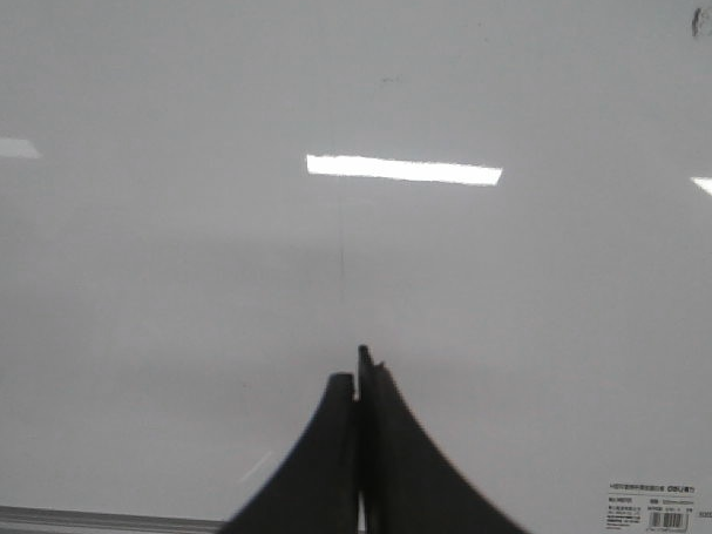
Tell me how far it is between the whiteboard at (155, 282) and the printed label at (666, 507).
I get 30.8 cm.
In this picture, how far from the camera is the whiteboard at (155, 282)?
Its depth is about 31.2 cm.
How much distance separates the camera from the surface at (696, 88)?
The camera is 30.1 cm from the surface at (696, 88).
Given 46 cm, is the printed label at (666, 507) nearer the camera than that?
yes
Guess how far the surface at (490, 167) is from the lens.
Roughly 30.4 cm.
